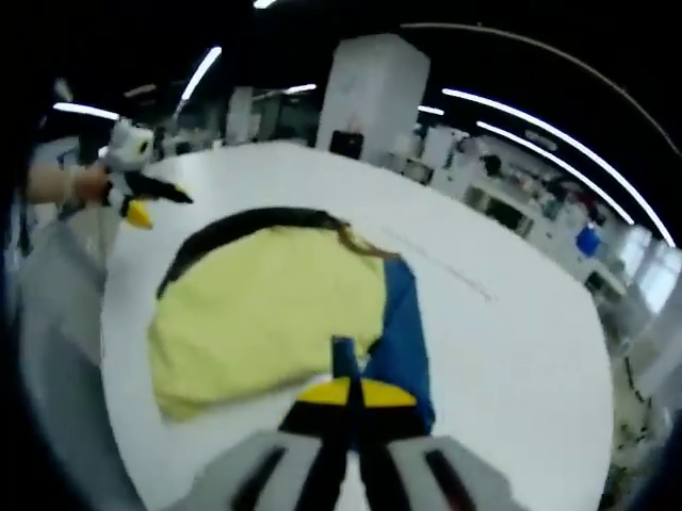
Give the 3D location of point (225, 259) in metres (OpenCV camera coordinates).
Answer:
(-0.167, -0.020, 0.265)

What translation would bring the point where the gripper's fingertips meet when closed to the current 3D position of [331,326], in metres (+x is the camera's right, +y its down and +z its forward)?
(-0.032, 0.003, 0.116)

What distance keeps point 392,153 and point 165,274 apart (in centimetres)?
287.5

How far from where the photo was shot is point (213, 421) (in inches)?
5.46

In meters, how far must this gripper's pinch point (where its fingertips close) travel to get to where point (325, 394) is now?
0.040

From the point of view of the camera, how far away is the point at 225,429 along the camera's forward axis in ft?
0.448

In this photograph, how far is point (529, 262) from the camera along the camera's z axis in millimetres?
543

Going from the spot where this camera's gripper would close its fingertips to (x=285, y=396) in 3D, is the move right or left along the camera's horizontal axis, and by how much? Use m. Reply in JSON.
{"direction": "left", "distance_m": 0.071}

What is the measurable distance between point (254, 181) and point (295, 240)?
414 mm

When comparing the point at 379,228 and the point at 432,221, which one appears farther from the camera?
the point at 432,221

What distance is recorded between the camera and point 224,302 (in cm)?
23.2

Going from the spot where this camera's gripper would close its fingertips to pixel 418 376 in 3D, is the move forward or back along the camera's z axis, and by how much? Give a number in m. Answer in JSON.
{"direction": "forward", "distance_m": 0.083}

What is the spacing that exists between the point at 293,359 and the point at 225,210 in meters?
0.412

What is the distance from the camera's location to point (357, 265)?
1.155 feet

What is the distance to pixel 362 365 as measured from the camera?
0.220 metres

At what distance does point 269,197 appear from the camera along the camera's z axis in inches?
21.04

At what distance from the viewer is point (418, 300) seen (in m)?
0.312

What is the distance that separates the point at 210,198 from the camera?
0.494 meters

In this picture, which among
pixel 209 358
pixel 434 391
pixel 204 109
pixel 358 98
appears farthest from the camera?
pixel 204 109

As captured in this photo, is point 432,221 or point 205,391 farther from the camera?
point 432,221

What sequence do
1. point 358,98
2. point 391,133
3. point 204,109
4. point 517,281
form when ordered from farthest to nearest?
1. point 204,109
2. point 391,133
3. point 358,98
4. point 517,281

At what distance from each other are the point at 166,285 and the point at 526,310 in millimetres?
632

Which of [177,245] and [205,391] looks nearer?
[205,391]

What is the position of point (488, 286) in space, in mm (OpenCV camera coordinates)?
(273, 25, 382)

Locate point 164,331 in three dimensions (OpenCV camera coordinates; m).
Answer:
(-0.182, 0.056, 0.157)

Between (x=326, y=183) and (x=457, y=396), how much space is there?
69.7cm

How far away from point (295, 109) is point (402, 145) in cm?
355.9
